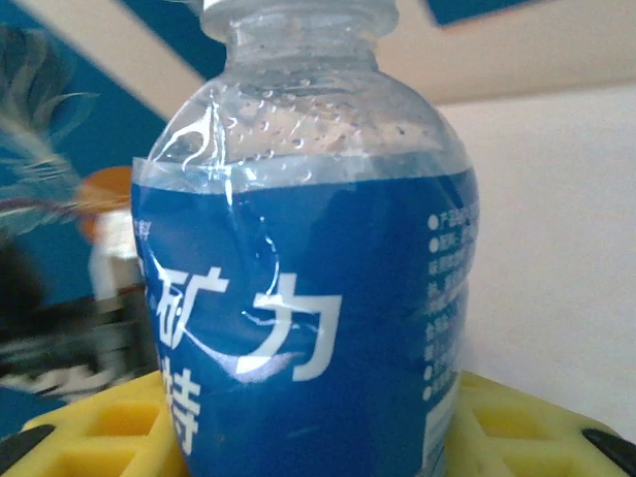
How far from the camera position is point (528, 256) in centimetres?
48.2

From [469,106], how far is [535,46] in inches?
5.27

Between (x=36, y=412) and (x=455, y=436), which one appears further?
(x=36, y=412)

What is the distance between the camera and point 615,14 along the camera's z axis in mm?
470

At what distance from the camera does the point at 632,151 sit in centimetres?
46.8

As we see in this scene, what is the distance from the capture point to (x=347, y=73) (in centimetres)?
6.6

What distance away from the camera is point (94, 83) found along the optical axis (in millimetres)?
678

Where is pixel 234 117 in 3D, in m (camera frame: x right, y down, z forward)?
(-0.013, -0.019, 0.063)

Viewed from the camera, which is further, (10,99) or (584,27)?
(10,99)

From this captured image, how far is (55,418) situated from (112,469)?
15mm

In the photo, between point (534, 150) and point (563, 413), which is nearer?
point (563, 413)

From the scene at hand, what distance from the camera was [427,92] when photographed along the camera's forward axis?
0.73 meters

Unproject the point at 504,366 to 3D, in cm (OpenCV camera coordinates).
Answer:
(20.0, 13.7, 43.6)

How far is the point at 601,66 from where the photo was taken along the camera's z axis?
53.0cm

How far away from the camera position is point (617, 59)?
51.3cm

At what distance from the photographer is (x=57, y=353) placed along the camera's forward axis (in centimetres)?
31.8

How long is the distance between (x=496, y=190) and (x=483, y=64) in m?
0.21

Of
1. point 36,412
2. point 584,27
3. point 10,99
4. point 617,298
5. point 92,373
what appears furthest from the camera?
point 36,412

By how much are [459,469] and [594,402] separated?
0.41 metres

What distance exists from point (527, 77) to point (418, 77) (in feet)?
0.59

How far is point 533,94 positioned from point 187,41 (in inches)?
24.38

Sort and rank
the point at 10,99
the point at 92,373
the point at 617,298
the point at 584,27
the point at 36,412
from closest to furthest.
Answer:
the point at 92,373 < the point at 617,298 < the point at 584,27 < the point at 10,99 < the point at 36,412

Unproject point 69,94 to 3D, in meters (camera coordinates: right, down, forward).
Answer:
(-0.410, -0.238, 0.656)
